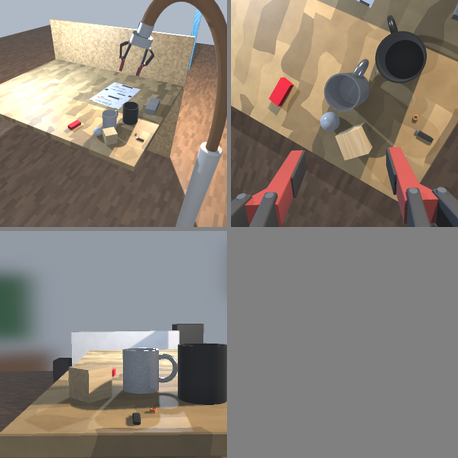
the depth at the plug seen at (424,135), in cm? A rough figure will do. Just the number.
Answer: 44
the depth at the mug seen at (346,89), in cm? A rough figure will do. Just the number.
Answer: 48
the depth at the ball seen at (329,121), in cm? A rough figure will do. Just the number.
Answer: 47
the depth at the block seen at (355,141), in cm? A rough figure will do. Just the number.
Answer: 44
